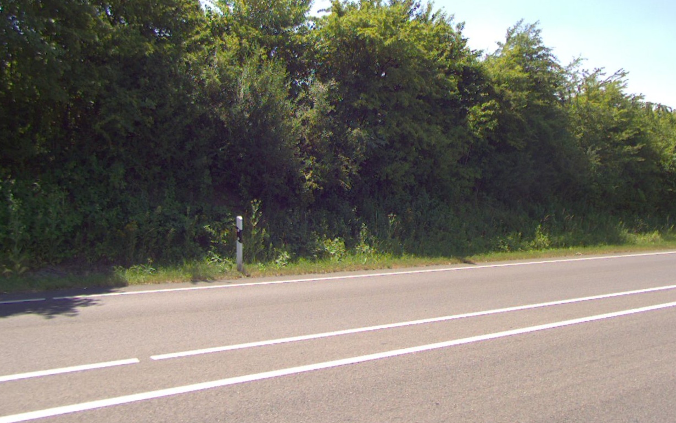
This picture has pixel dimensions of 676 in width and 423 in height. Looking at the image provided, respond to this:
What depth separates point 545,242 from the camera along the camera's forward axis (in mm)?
18574

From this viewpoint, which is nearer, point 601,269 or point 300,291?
point 300,291

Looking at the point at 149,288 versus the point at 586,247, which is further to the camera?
the point at 586,247

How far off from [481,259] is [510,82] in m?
10.9

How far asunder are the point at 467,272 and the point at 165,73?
891cm

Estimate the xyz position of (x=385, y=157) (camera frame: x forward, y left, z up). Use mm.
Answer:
(17835, -1557, 1714)

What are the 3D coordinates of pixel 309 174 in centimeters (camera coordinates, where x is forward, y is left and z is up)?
(1475, 79, 97)

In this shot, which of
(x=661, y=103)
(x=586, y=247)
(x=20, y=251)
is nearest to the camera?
(x=20, y=251)

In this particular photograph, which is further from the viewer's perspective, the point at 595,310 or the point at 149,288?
the point at 149,288

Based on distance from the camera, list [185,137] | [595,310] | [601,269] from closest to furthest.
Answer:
[595,310]
[601,269]
[185,137]

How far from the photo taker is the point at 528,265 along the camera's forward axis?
1243 centimetres

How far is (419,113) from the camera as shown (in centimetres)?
1877

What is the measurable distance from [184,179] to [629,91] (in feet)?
78.0

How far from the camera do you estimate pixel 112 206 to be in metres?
12.2

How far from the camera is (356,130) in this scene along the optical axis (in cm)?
1532

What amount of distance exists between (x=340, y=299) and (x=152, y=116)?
317 inches

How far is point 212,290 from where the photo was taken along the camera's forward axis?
837 cm

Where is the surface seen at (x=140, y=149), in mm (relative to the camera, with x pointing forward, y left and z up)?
(13489, 5031, 1521)

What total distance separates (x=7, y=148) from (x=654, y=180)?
29.0 meters

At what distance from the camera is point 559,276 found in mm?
10669

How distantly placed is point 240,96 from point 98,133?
3649 millimetres

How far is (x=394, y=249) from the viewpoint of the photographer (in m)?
14.7

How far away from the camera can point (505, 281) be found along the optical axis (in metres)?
9.96
